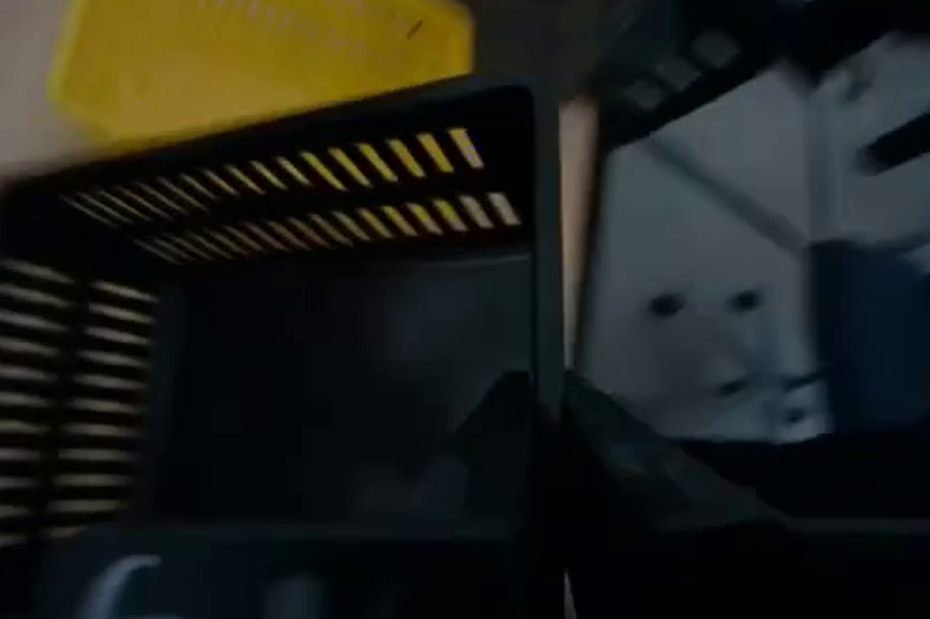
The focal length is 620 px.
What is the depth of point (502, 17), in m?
0.393
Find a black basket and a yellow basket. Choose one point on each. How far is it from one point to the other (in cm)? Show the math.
Black basket: pixel (266, 290), depth ~ 19.7 cm
Yellow basket: pixel (224, 36), depth ~ 29.7 cm
Offset across the image ~ 13.7 cm
Depth offset = 29.7 - 19.7 = 10.0 cm
Total distance = sqrt(offset across the image**2 + depth offset**2) = sqrt(13.7**2 + 10.0**2) = 17.0 cm
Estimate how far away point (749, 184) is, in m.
2.254
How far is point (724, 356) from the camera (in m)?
1.867
